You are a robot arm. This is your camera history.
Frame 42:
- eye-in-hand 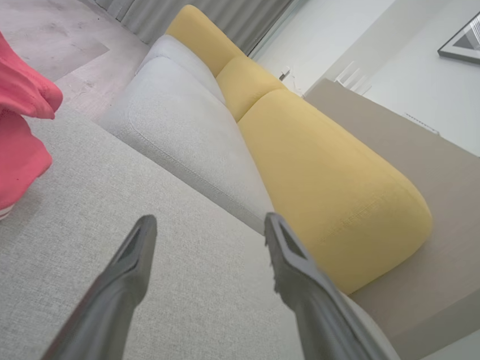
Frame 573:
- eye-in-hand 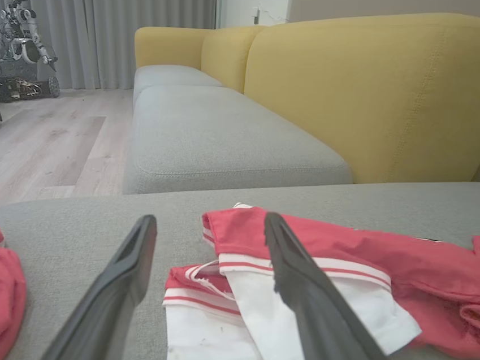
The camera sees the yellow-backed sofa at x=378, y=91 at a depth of 0.718 meters.
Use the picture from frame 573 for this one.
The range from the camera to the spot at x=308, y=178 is 0.685 meters.
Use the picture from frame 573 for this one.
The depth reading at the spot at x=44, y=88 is 2.643 meters.
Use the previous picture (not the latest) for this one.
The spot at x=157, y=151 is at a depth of 0.621 meters.
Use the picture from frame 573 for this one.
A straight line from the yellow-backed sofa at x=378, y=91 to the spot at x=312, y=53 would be 0.349 meters long.
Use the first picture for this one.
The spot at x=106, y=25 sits 2.594 meters from the camera.
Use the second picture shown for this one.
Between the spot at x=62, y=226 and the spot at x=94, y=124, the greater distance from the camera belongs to the spot at x=94, y=124.
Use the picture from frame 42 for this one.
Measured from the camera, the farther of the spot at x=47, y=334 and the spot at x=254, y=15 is the spot at x=254, y=15.
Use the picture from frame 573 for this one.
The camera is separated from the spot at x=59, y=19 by 2.895 meters.
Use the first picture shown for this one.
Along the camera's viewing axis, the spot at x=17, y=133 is 0.190 meters out.
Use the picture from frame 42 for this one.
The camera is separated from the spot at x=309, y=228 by 0.835 meters.
